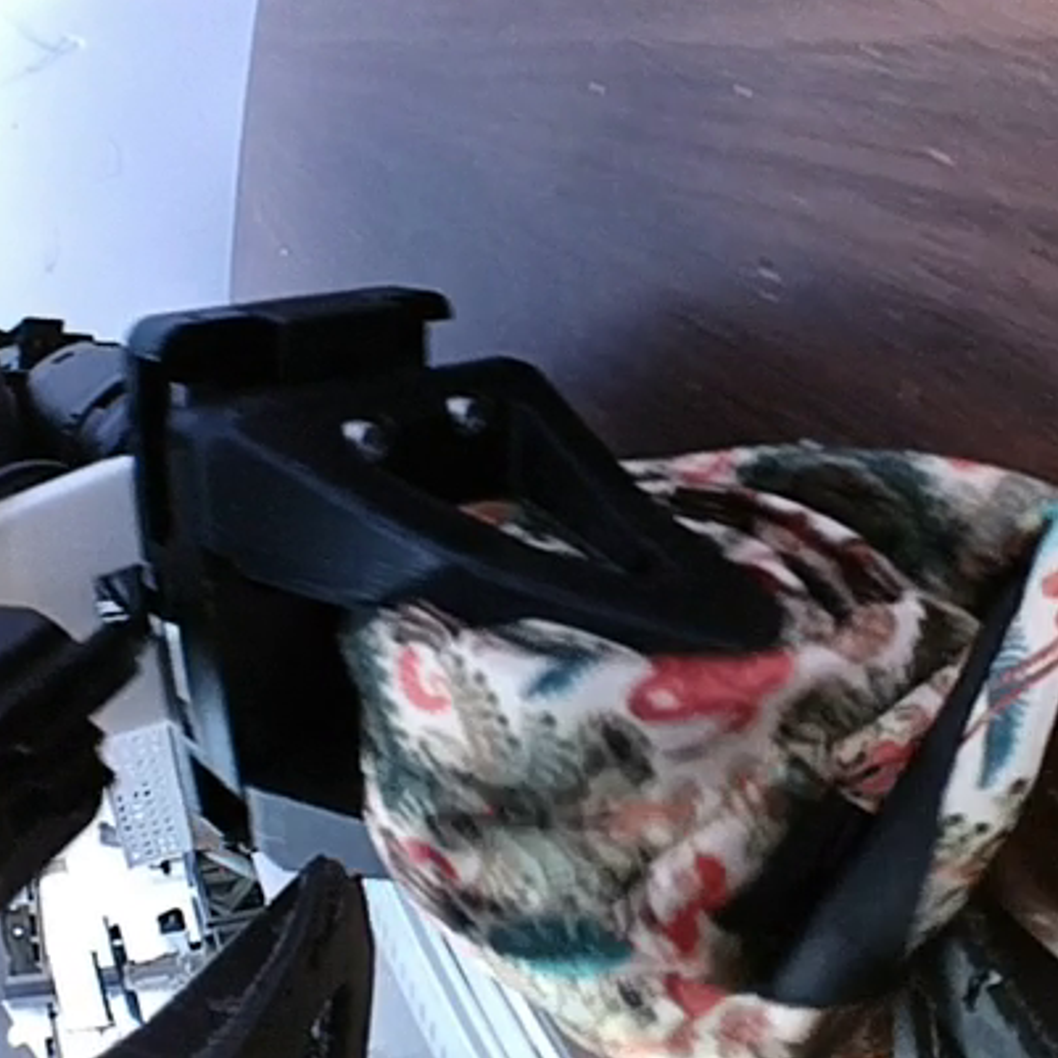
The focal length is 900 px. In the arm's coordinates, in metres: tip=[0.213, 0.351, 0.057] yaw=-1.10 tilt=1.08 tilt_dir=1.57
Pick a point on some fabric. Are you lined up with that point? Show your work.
Fabric: pixel (579, 792)
Going straight down, the gripper lands at: (626, 909)
Gap right in the picture ~ 0.001 m
Gap up in the picture ~ 0.017 m
Picture right, in the arm's axes = (cos(yaw), sin(yaw)) = (cos(-1.10), sin(-1.10)) = (0.454, -0.891)
Picture up, in the arm's axes = (-sin(yaw), cos(yaw)) = (0.891, 0.454)
Move = gap right * picture right + gap up * picture up = 0.001 * (0.454, -0.891) + 0.017 * (0.891, 0.454) = (0.016, 0.007) m
Goal = tip + move = (0.213, 0.351) + (0.016, 0.007) = (0.229, 0.358) m
Length of the move = sqrt(0.016**2 + 0.007**2) = 0.017 m
Lined up (within 0.02 m)? 0.017 < 0.02, so yes
